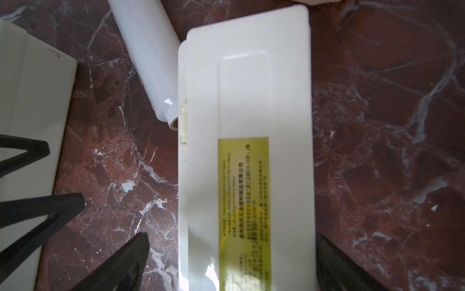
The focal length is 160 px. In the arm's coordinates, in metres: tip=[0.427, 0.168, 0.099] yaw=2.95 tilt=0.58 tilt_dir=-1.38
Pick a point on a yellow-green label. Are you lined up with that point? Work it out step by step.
Yellow-green label: at (243, 154)
Spot straight below the gripper: (228, 239)
Offset right in the picture ≈ 0.009 m
Offset up in the picture ≈ 0.047 m
Picture right, in the arm's axes = (cos(yaw), sin(yaw)) = (cos(2.95), sin(2.95)) = (-0.982, 0.190)
Picture up, in the arm's axes = (-sin(yaw), cos(yaw)) = (-0.190, -0.982)
Move = offset right · picture right + offset up · picture up = 0.009 · (-0.982, 0.190) + 0.047 · (-0.190, -0.982) = (-0.018, -0.044) m
New position = tip + move = (0.427, 0.168) + (-0.018, -0.044) = (0.409, 0.124) m
Distance to move = √((-0.018)² + (-0.044)²) = 0.048 m
Lined up (within 0.02 m)? 0.048 ≥ 0.02, so no
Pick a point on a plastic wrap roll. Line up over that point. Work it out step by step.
Plastic wrap roll: at (143, 20)
Spot straight below the gripper: (228, 239)
Offset right in the picture ≈ -0.103 m
Offset up in the picture ≈ 0.179 m
Picture right, in the arm's axes = (cos(yaw), sin(yaw)) = (cos(2.95), sin(2.95)) = (-0.982, 0.190)
Picture up, in the arm's axes = (-sin(yaw), cos(yaw)) = (-0.190, -0.982)
Move = offset right · picture right + offset up · picture up = -0.103 · (-0.982, 0.190) + 0.179 · (-0.190, -0.982) = (0.067, -0.195) m
New position = tip + move = (0.427, 0.168) + (0.067, -0.195) = (0.494, -0.027) m
Distance to move = √(0.067² + (-0.195)²) = 0.206 m
Lined up already (within 0.02 m)? 0.206 ≥ 0.02, so no
